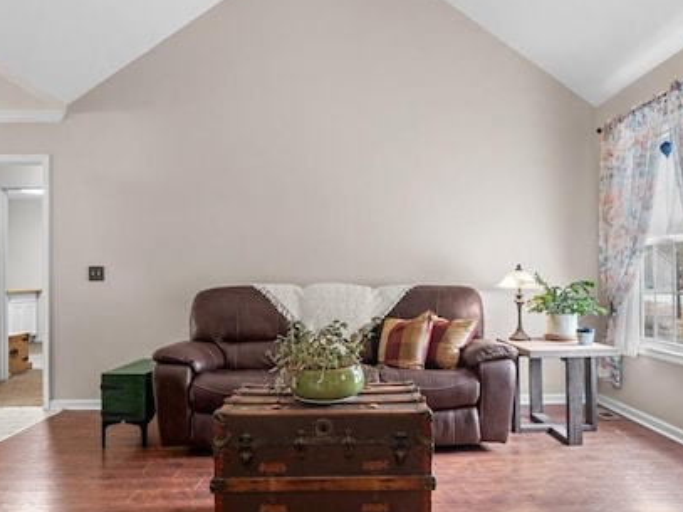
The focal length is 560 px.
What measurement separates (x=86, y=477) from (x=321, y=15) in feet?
12.2

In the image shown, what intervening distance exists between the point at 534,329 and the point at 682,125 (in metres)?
1.92

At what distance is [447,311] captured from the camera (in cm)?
411

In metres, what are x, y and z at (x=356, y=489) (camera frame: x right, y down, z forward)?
(0.06, 0.89, 2.10)

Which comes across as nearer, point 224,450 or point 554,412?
point 224,450

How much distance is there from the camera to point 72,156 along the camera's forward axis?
4.60 meters

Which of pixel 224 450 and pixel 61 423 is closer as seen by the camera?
pixel 224 450

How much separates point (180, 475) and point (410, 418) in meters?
1.57

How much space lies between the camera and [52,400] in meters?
4.56

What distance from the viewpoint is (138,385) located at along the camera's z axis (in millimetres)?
3597

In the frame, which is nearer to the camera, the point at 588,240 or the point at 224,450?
the point at 224,450

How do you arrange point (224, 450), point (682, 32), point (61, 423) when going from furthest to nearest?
1. point (61, 423)
2. point (682, 32)
3. point (224, 450)

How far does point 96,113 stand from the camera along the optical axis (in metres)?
4.61

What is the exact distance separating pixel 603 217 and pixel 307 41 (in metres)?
2.76

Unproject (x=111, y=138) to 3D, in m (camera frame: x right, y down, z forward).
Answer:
(-1.85, -0.94, 4.61)

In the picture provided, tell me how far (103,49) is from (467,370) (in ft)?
11.5

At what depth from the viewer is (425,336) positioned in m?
3.82

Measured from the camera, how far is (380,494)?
82.9 inches

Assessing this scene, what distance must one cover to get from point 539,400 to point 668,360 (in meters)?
0.94

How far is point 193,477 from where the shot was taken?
3016mm

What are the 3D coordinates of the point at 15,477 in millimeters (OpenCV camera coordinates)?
(-1747, 1194, 3034)

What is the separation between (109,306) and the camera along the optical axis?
4.58 metres

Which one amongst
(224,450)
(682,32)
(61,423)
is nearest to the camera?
(224,450)
